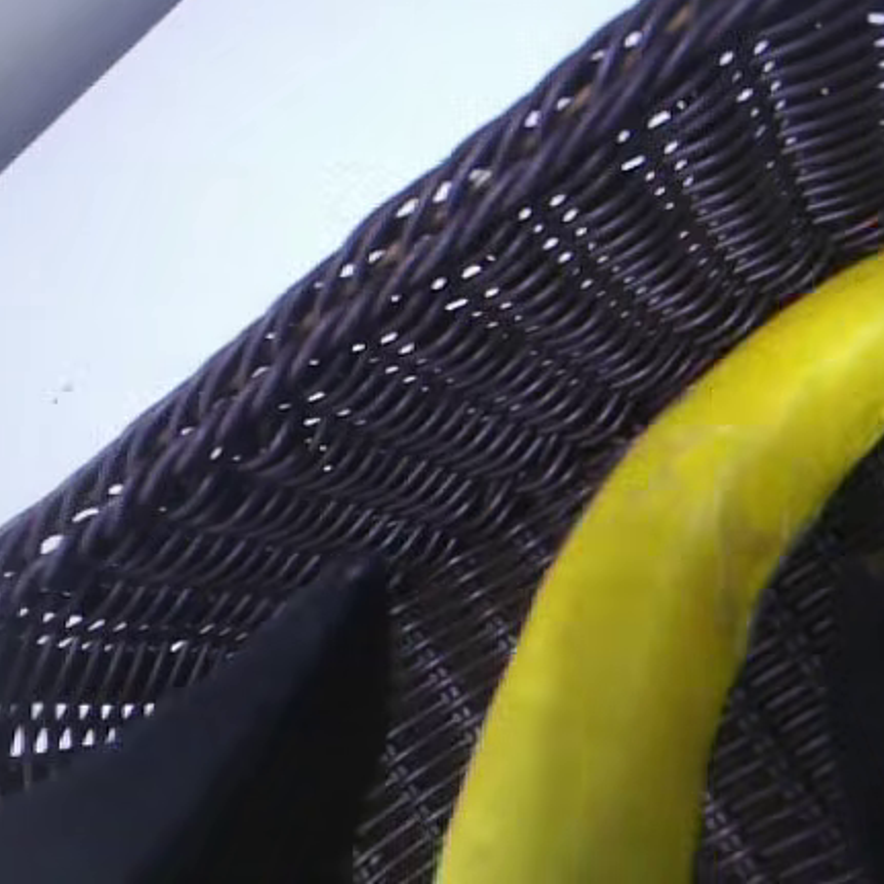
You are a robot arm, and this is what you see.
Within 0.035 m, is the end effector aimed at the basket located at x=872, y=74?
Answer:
no
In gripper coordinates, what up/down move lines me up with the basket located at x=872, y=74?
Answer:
Up by 5.4 cm.
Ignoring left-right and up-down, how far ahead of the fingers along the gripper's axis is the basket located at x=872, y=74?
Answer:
Approximately 13.2 cm.
